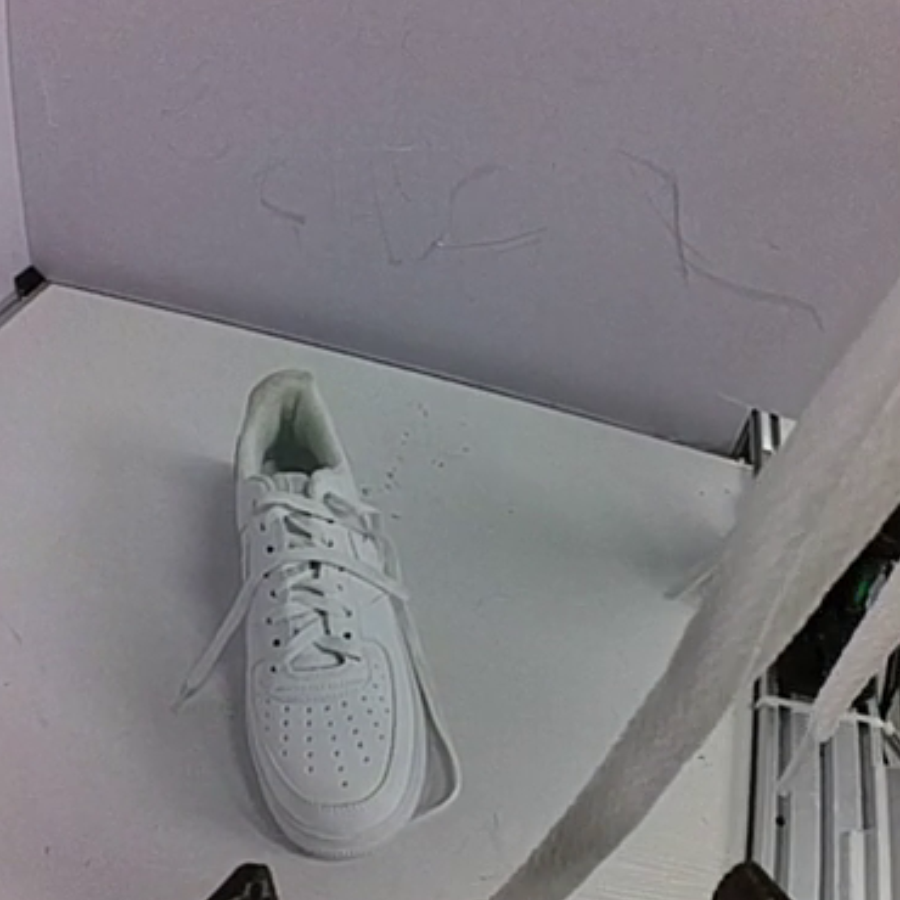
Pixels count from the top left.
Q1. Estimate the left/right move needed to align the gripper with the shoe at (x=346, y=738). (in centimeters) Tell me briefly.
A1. About 8.1 cm to the left, I think.

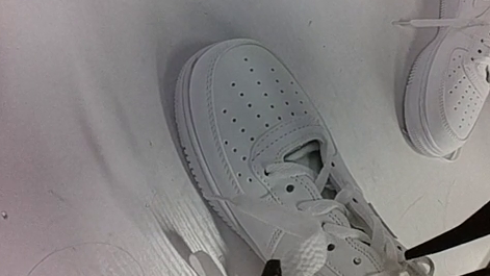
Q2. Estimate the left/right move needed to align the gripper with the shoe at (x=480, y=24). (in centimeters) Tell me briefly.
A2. About 20.2 cm to the right, I think.

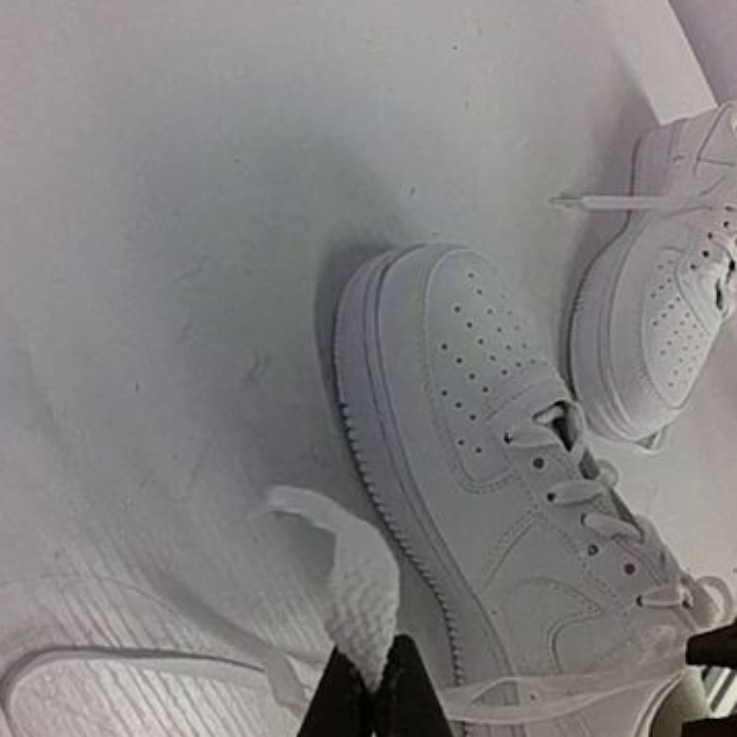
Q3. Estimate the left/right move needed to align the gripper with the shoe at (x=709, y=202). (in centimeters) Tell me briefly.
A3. About 19.8 cm to the right, I think.

